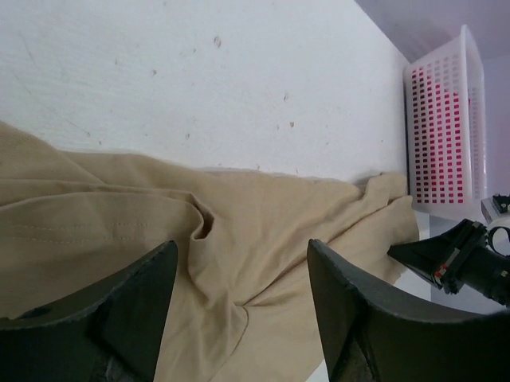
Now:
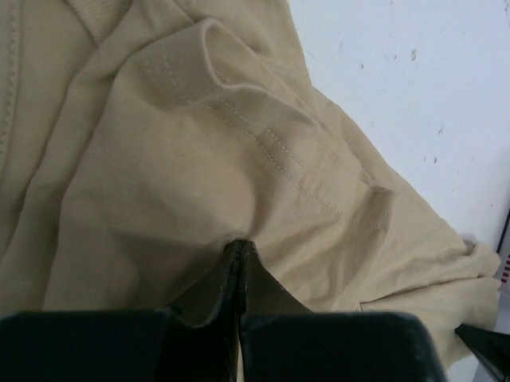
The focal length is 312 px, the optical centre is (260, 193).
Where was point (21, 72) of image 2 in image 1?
out of view
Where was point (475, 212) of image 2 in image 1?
[364, 153]
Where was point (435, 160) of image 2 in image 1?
[291, 124]
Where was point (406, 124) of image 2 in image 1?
[237, 105]
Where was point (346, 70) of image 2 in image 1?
[134, 81]
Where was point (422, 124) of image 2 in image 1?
[259, 98]
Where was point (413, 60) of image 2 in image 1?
[219, 45]
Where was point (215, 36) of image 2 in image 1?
out of view
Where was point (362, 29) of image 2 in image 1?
[137, 38]
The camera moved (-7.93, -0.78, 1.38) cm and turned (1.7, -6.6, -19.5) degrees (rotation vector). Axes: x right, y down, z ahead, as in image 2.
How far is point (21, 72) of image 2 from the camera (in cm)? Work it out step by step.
Match in image 1: out of view, so can't triangulate
Depth ≈ 9.0 cm
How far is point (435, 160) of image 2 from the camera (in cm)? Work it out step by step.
Match in image 1: (291, 124)
Lens distortion: small
Corrected for the turn = (291, 124) rotated by (-1.7, 6.6, 19.5) degrees = (347, 153)
Disparity in x = 347 - 435 = -88 px
Pixels from centre = 347 - 260 = 87 px
Depth = (focal length · move right - pixels from centre · move ahead) / disparity = (312 · (-7.93) - 87 · 1.38) / (-88) = (-2474.16 - 120.06) / (-88) = -2594.22 / (-88) = 29.5 cm
